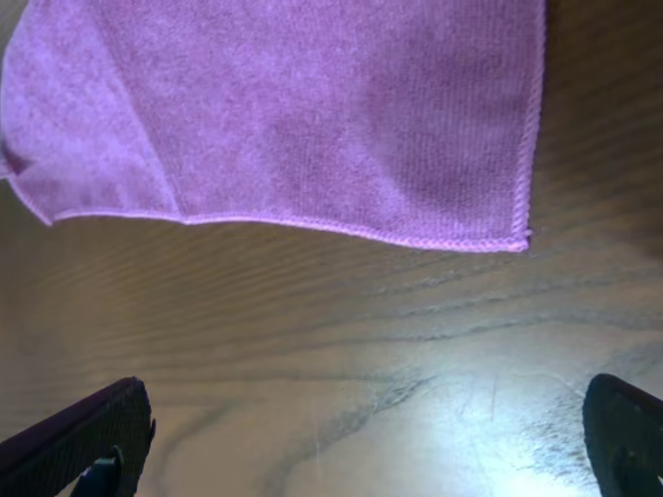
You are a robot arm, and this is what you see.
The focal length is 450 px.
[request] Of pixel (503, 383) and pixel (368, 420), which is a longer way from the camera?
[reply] I think pixel (368, 420).
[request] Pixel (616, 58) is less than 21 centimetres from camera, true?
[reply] Yep.
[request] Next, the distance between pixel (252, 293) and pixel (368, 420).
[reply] Best guess: 7.8 centimetres.
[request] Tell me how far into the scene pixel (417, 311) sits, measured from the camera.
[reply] Roughly 16.7 centimetres from the viewpoint.
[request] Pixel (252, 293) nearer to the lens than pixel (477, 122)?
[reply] Nope.
